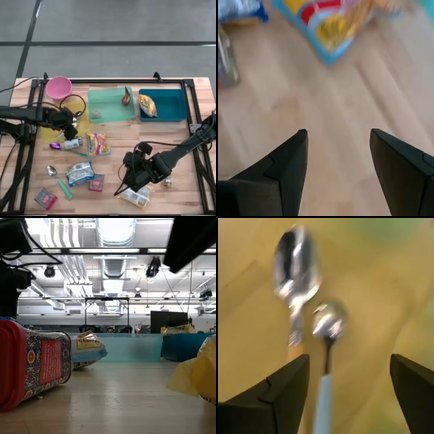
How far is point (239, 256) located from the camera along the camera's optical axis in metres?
0.182

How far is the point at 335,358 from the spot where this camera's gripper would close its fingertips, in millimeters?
68

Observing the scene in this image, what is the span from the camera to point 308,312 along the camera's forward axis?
17.8 centimetres

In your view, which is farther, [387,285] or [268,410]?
[387,285]

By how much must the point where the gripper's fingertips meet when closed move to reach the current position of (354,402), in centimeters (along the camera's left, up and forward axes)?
(-1.1, -4.9, 6.4)

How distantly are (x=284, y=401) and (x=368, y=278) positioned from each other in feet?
0.482

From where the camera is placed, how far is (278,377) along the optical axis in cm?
7.7

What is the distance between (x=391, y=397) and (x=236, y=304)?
0.165m

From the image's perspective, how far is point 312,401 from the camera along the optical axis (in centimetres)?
17.2

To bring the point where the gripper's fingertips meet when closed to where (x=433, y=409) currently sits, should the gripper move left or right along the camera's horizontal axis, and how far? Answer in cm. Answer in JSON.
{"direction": "right", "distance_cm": 2.3}

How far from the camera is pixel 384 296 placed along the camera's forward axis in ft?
0.596

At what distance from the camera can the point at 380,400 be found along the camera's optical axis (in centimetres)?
17.4

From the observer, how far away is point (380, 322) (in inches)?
7.03

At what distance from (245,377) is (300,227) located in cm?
14.1

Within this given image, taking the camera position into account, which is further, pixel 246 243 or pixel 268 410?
pixel 246 243

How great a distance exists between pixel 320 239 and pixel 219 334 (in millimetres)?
126

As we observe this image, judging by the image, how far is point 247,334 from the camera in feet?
0.583

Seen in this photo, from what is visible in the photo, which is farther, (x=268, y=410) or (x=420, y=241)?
(x=420, y=241)

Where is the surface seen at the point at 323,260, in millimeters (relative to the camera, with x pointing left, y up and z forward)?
(2, 62, 183)

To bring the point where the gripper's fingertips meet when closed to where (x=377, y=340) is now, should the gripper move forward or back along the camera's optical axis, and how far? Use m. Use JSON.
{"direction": "forward", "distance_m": 0.068}

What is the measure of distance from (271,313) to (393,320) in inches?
4.43

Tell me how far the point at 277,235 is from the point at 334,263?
0.060 m

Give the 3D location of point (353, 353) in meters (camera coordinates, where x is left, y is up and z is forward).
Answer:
(-0.026, -0.025, 0.176)

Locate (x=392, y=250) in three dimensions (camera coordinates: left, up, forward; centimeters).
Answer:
(-6.5, 7.3, 18.6)

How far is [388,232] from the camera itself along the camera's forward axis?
0.188 m
